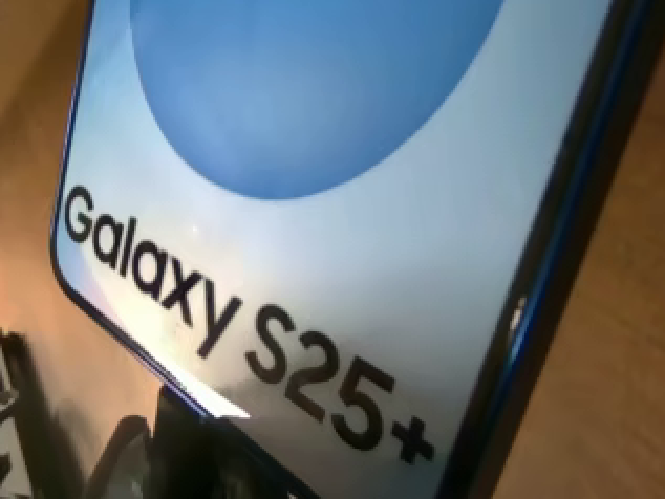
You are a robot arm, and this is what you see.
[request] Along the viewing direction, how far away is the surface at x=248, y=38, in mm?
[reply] About 77 mm from the camera.
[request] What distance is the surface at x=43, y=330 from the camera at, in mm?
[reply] That's 491 mm.
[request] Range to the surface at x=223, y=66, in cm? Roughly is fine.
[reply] It's 8 cm away.
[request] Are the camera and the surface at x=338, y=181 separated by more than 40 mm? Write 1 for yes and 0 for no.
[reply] 1
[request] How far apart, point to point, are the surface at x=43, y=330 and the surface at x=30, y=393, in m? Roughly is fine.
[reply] Close to 0.05 m.
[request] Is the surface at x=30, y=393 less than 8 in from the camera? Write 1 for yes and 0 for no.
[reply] 0
